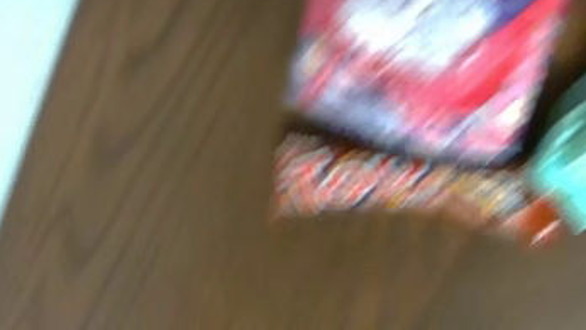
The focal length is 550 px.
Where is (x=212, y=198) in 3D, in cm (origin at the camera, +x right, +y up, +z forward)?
(-5.6, -2.4, 39.8)

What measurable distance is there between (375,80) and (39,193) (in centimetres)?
32.1

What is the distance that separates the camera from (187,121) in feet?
1.335

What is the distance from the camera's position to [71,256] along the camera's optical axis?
0.458 metres

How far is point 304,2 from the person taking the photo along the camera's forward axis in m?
0.365

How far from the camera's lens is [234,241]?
0.391m

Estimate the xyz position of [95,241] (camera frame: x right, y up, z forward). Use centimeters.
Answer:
(-15.4, -6.0, 44.7)

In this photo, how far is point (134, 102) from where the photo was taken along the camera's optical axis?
1.403 ft

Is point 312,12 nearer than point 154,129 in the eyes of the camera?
Yes

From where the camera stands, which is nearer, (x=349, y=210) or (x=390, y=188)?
(x=390, y=188)

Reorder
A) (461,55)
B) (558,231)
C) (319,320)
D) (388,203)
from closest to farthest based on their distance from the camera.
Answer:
1. (461,55)
2. (558,231)
3. (388,203)
4. (319,320)

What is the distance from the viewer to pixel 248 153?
0.385m

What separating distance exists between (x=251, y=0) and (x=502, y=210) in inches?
8.54

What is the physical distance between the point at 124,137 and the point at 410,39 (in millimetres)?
247

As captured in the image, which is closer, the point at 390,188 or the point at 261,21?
the point at 390,188

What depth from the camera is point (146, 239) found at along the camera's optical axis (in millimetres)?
425

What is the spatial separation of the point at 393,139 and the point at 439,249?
0.280 feet

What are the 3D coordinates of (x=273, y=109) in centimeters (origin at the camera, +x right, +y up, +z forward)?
(-1.2, 3.7, 37.6)

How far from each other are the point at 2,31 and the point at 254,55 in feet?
0.639

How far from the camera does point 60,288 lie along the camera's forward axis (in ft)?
1.527

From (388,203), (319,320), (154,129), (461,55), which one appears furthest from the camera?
(154,129)

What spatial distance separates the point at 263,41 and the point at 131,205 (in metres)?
0.163

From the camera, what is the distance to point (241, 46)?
1.267ft
